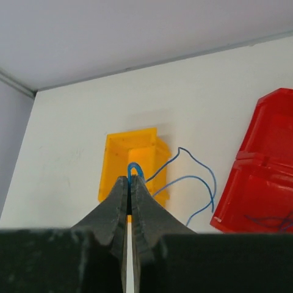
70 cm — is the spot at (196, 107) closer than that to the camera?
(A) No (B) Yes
B
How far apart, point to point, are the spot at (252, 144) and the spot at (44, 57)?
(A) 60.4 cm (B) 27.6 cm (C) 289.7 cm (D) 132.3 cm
A
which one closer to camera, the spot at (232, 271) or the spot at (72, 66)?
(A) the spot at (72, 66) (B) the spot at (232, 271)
B
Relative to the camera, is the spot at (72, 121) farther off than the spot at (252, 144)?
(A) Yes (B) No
A
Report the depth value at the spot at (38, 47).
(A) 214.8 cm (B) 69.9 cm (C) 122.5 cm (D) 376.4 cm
B
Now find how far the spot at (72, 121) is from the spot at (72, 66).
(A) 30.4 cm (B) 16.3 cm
B
